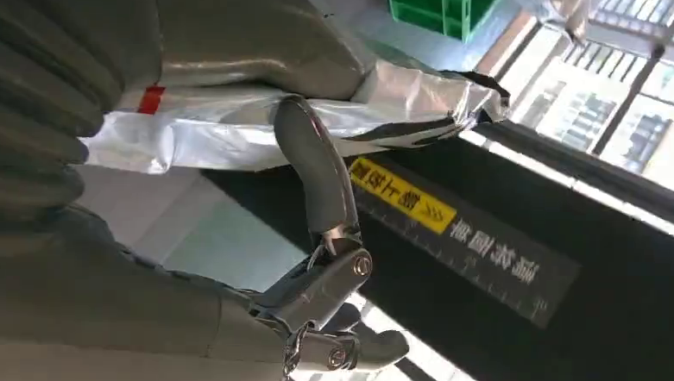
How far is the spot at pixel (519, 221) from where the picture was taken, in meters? 0.256 meters
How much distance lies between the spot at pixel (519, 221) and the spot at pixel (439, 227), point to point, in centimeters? 5.5 centimeters
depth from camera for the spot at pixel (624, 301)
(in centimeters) 21.9 centimeters
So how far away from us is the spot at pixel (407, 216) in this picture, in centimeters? 28.2 centimeters
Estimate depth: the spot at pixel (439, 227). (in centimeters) 27.1 centimeters
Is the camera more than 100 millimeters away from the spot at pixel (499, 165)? yes
